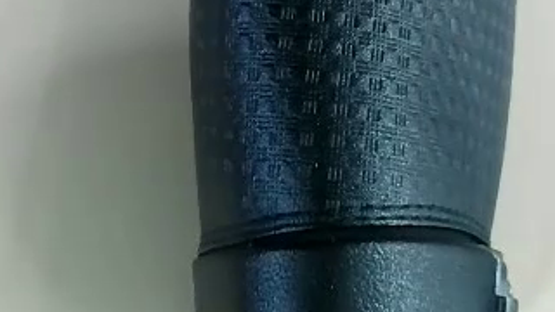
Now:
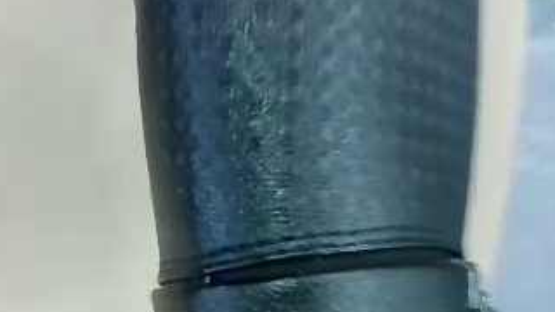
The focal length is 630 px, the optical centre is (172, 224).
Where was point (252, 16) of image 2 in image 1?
moved
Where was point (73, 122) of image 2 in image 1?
out of view
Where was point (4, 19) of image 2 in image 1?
out of view
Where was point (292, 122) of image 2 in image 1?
moved
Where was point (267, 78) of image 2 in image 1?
moved
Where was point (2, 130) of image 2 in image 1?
out of view
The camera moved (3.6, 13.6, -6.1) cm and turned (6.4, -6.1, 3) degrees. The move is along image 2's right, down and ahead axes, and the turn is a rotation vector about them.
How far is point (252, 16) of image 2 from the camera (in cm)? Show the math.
In image 1: it moved, so can't triangulate
Estimated depth ≈ 9.8 cm
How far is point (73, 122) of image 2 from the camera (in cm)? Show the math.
In image 1: out of view, so can't triangulate
Estimated depth ≈ 29.1 cm
